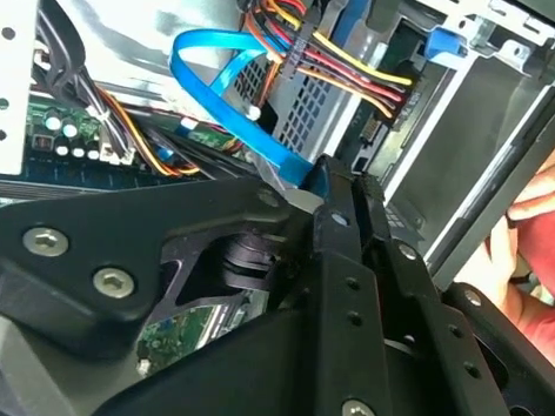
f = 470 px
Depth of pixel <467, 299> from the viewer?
113 millimetres
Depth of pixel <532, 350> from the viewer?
100 millimetres
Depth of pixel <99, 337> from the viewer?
67 millimetres
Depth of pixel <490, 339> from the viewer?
103 millimetres
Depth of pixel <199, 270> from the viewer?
107 millimetres
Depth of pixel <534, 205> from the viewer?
453 millimetres
